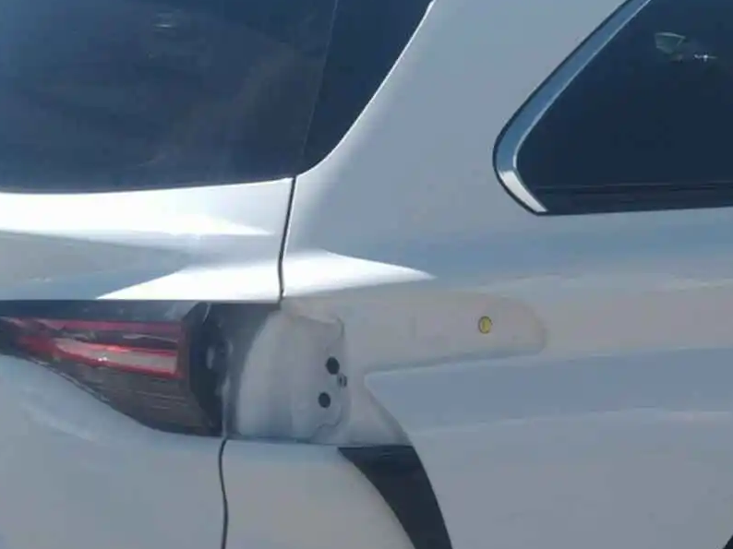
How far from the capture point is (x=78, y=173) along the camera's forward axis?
93.8 inches

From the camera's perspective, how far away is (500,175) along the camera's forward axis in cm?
234

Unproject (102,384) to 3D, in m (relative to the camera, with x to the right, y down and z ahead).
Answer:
(-0.37, 0.16, 2.11)

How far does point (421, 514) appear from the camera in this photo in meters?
2.06

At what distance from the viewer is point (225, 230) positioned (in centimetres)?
211

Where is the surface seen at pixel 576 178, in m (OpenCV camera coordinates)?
(0.35, -0.16, 2.45)

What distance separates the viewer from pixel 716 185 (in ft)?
8.83

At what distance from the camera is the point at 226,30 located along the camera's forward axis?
2.39 m

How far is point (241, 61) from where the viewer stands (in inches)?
92.3

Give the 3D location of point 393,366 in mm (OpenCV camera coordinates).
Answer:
(39, 133, 2094)

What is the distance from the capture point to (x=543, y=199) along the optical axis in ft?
7.82

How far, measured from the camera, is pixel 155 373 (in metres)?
2.07
